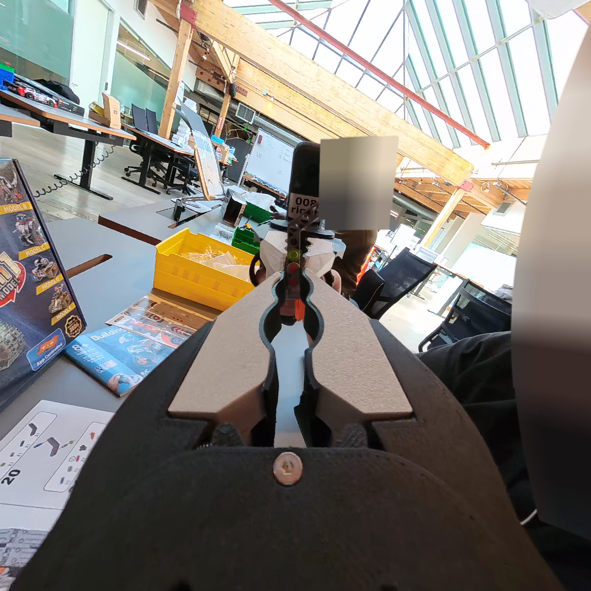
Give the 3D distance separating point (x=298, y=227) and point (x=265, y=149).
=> 403 cm
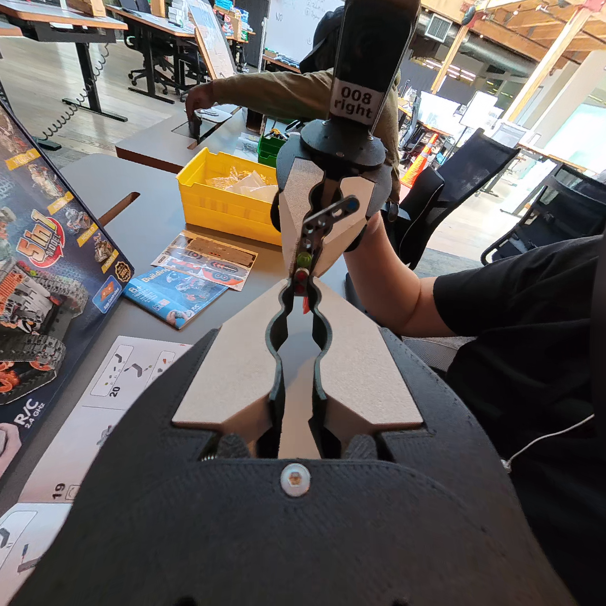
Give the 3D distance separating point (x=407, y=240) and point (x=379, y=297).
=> 99 cm
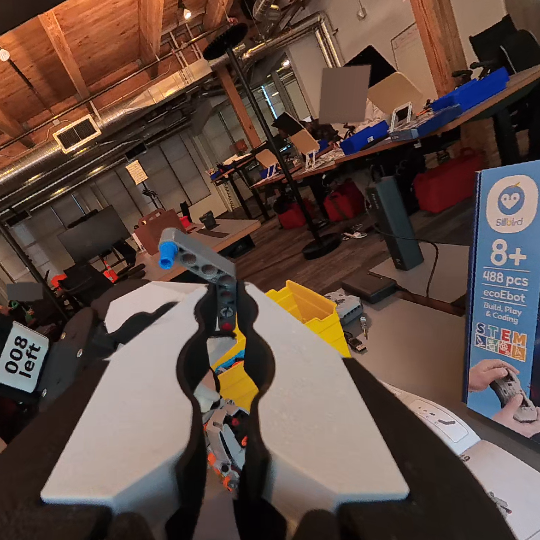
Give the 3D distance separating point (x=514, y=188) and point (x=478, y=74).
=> 268 cm
